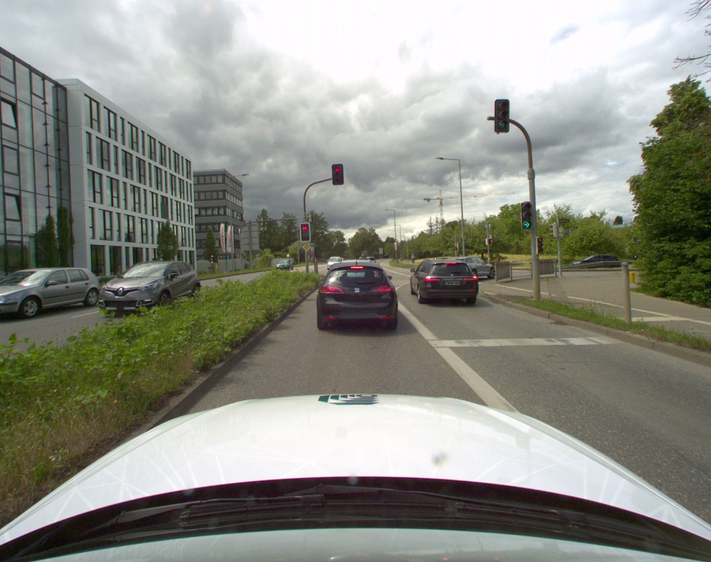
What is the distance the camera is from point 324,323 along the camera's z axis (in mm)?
7708

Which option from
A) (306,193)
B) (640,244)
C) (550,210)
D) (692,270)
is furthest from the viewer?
(550,210)

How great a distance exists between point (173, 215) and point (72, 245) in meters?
18.5

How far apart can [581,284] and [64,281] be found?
20878 mm

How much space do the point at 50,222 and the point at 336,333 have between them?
112 feet

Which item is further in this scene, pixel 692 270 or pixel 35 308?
pixel 692 270

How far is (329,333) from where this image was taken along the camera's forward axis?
24.5 ft

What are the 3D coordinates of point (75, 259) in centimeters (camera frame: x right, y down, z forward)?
(-2561, -194, 3203)

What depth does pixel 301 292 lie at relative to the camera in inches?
533

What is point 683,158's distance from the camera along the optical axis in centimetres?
1275

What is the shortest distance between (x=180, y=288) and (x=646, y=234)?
640 inches

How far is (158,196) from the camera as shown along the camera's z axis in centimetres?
4550

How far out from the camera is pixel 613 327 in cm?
706

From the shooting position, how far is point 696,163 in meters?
10.6

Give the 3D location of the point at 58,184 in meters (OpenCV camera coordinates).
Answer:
(-27.25, -8.66, 31.62)

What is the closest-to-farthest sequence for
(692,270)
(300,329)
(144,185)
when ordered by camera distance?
1. (300,329)
2. (692,270)
3. (144,185)

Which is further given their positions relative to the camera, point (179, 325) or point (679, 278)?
point (679, 278)

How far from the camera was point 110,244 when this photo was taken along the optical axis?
35.5 m

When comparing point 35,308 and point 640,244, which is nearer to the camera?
point 35,308

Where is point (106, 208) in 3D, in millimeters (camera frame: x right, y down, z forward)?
(-25134, -7209, 35014)

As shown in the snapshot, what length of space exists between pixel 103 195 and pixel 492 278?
36428 mm

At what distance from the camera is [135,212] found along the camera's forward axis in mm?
39991

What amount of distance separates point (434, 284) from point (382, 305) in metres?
4.19
